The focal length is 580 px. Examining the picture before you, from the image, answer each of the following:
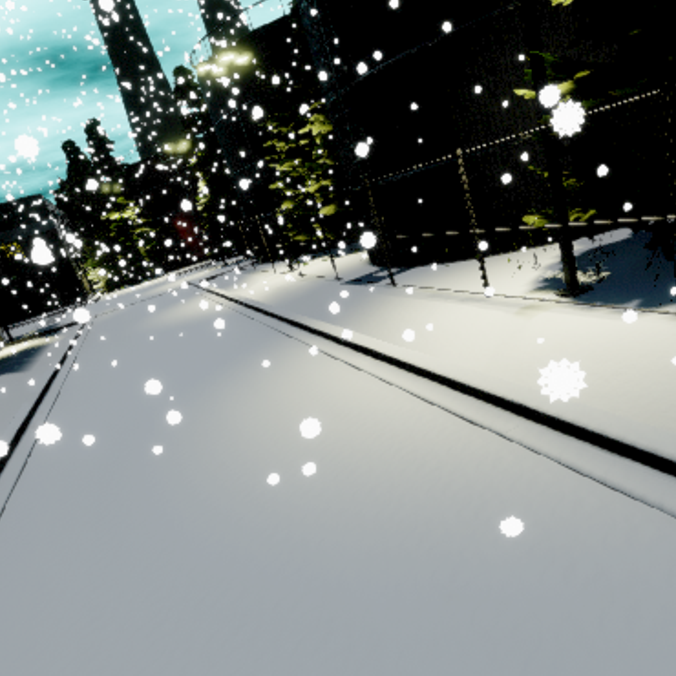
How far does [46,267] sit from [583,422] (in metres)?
65.6

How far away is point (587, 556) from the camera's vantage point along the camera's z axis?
173 inches

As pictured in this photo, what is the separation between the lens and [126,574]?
6385 millimetres

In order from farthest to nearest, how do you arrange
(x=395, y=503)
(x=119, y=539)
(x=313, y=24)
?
(x=313, y=24) > (x=119, y=539) > (x=395, y=503)

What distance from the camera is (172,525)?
7210 mm

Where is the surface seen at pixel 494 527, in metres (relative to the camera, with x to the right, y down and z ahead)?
(1.44, 1.75, 5.13)

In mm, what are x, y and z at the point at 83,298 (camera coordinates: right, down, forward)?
(-26474, -3693, 63776)

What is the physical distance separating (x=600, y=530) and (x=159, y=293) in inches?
1775

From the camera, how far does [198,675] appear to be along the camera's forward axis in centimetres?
444

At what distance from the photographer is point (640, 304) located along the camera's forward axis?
9616mm

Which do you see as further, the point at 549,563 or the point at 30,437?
the point at 30,437

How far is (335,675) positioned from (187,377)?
11.9 metres

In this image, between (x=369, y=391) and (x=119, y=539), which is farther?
(x=369, y=391)

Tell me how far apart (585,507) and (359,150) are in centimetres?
362

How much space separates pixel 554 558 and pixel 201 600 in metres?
3.32

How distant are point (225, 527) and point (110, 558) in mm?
1475

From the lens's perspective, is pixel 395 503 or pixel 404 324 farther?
pixel 404 324

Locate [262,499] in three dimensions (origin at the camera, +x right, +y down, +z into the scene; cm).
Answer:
(-94, 203, 714)

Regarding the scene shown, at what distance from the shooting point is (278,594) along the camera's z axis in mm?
5145

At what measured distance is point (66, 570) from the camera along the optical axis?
690 centimetres

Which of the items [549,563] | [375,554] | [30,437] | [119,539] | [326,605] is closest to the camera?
[549,563]

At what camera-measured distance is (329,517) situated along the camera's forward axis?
20.3ft

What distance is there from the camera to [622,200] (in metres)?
10.7
